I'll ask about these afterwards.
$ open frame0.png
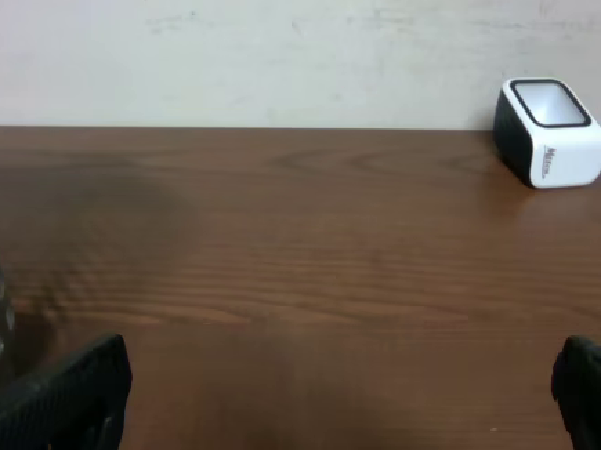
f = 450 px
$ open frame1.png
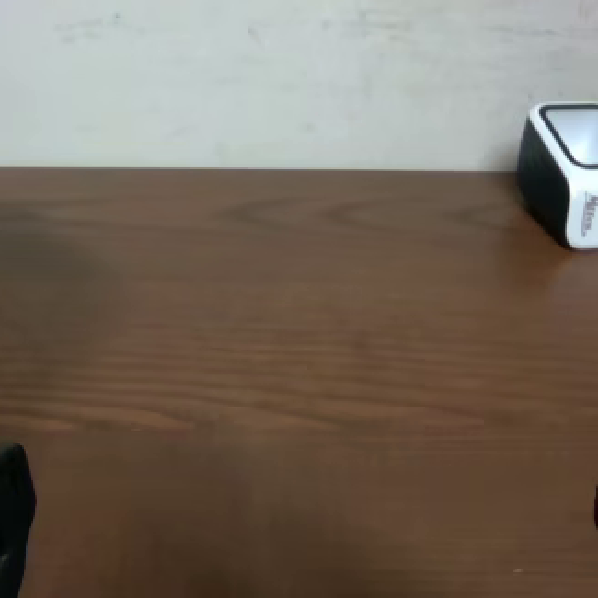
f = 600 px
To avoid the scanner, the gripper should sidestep left.
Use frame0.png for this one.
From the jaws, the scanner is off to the right as seen in the photo.
